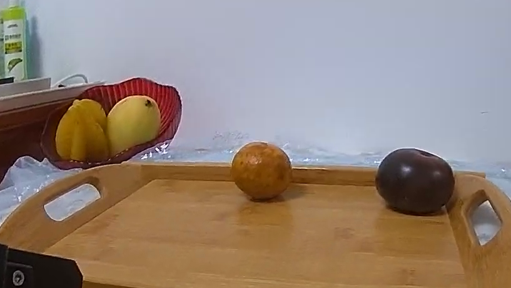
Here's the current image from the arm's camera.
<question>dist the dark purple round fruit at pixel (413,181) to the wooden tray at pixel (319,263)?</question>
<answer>around 112 millimeters</answer>
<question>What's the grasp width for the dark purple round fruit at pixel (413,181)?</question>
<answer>around 64 millimeters</answer>
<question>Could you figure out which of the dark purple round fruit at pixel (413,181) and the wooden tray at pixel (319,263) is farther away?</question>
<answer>the dark purple round fruit</answer>
